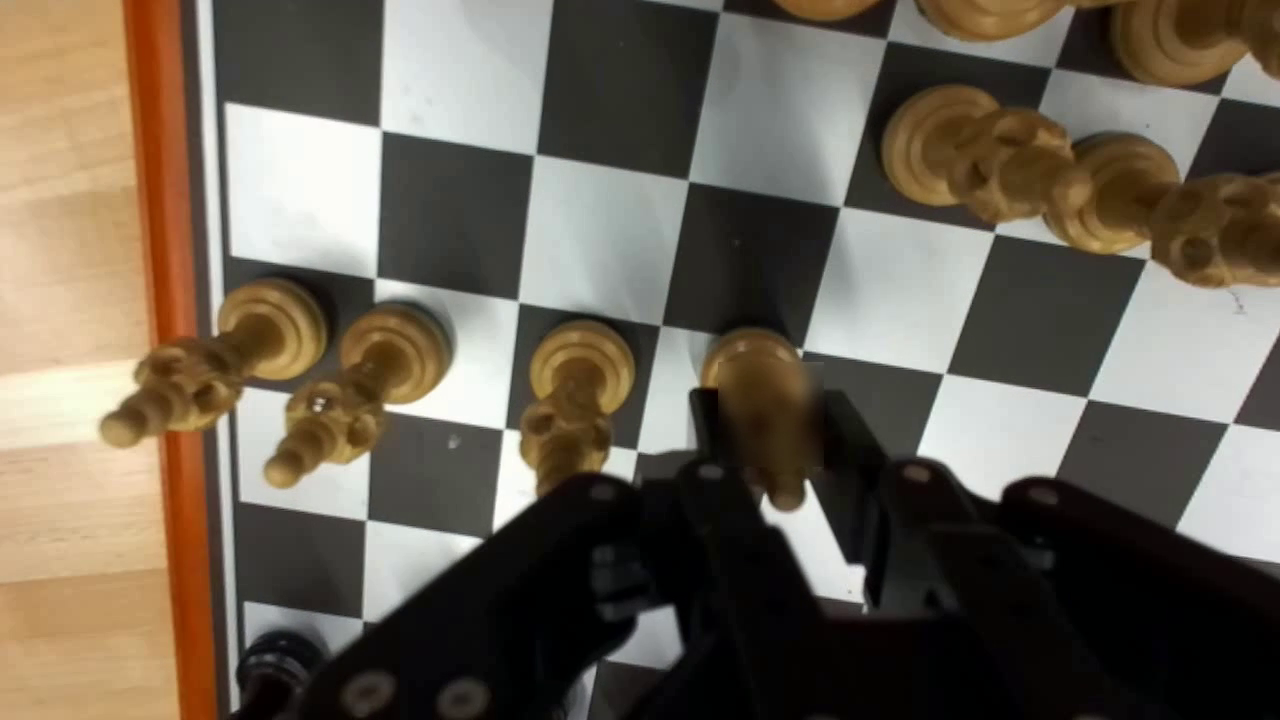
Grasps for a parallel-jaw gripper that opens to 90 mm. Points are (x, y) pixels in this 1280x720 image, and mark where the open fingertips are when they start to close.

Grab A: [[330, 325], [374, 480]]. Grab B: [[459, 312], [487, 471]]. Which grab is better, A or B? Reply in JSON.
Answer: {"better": "A", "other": "misses"}

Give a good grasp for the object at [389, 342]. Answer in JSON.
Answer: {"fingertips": [[280, 337], [419, 460]]}

